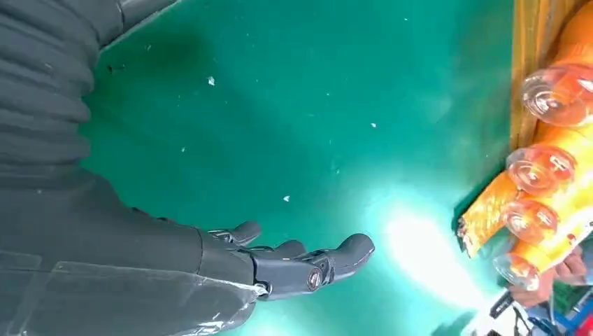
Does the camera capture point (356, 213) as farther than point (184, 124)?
Yes

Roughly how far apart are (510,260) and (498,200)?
157 millimetres

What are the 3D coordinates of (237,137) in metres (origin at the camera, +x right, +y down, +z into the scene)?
(-0.035, -0.019, 0.177)

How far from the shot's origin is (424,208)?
327 mm

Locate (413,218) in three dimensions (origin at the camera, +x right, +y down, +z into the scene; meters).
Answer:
(0.126, 0.053, 0.325)

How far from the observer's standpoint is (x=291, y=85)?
179 millimetres

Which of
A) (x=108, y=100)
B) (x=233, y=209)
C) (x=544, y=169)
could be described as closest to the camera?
(x=108, y=100)

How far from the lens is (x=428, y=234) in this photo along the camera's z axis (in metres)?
0.36

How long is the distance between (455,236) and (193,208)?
0.36m

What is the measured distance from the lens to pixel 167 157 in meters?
0.16

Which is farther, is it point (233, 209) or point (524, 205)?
point (524, 205)

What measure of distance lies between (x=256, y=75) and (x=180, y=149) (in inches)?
2.27

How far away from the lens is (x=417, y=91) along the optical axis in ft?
0.78

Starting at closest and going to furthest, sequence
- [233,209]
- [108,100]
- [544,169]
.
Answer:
1. [108,100]
2. [233,209]
3. [544,169]

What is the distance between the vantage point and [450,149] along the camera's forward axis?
0.30 meters

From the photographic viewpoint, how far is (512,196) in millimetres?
416

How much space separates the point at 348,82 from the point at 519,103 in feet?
0.81

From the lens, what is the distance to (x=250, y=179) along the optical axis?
194mm

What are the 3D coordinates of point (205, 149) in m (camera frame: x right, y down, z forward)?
(-0.051, -0.011, 0.170)

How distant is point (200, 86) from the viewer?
153 mm

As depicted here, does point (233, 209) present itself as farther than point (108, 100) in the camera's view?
Yes

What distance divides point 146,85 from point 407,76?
0.18 metres

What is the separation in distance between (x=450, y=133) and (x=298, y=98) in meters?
0.18
